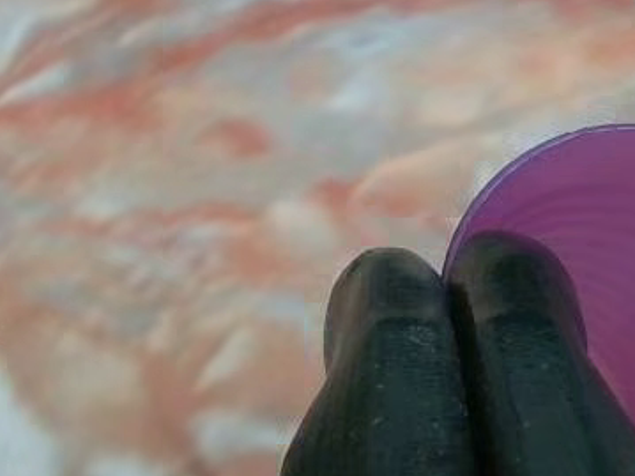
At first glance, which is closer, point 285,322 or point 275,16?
point 285,322

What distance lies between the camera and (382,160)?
0.268 metres

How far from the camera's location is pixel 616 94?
29.8cm

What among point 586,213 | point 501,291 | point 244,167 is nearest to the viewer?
point 501,291

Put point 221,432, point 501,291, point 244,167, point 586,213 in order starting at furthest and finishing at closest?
point 244,167 → point 221,432 → point 586,213 → point 501,291

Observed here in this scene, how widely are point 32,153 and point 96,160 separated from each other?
2.3cm

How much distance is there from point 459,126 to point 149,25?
14.4 centimetres

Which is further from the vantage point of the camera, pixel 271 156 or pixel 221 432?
pixel 271 156

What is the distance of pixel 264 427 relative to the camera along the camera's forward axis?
7.67 inches

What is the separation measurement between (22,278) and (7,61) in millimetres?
118

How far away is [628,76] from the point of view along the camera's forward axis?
0.307 m

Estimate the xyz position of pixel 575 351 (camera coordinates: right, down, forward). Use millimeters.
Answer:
(26, 11, 69)

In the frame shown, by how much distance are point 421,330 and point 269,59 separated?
0.252 m

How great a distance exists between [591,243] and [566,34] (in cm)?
22.6

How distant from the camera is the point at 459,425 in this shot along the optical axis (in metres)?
0.062

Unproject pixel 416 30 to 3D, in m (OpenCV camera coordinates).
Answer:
(0.046, -0.094, 0.326)

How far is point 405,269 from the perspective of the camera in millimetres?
90

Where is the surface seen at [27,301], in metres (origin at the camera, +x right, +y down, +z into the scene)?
(-0.085, 0.019, 0.223)

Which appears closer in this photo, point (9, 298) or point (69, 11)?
point (9, 298)

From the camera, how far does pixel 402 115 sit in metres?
0.285

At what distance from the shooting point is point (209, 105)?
28.7 cm

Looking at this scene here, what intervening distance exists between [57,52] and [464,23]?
17.8cm

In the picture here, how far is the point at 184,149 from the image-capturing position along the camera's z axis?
10.61 inches
